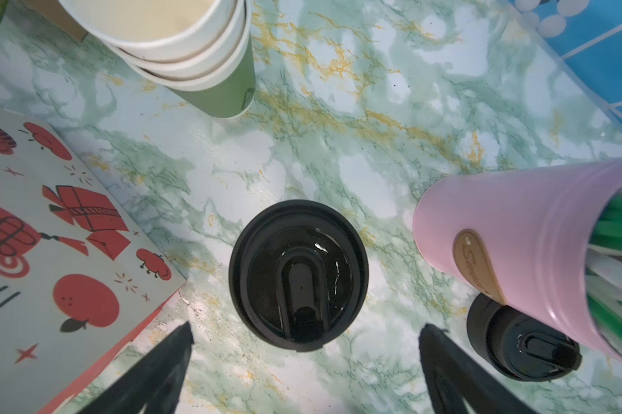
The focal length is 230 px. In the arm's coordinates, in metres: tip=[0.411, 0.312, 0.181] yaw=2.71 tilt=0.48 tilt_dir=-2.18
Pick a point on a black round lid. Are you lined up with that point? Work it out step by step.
Black round lid: pixel (298, 263)
Where the gripper would land: (293, 300)
Gap right in the picture: about 0.003 m
Gap up in the picture: about 0.020 m
Picture right, in the arm's axes = (cos(yaw), sin(yaw)) = (cos(2.71), sin(2.71)) = (-0.908, 0.418)
Picture up, in the arm's axes = (-sin(yaw), cos(yaw)) = (-0.418, -0.908)
Move = gap right * picture right + gap up * picture up = 0.003 * (-0.908, 0.418) + 0.020 * (-0.418, -0.908) = (-0.011, -0.017) m
Goal = tip + move = (0.411, 0.312) + (-0.011, -0.017) = (0.400, 0.295) m
Length of the move = sqrt((-0.011)^2 + (-0.017)^2) = 0.02025 m
Lined up (within 0.02 m)? 0.02025 >= 0.02, so no
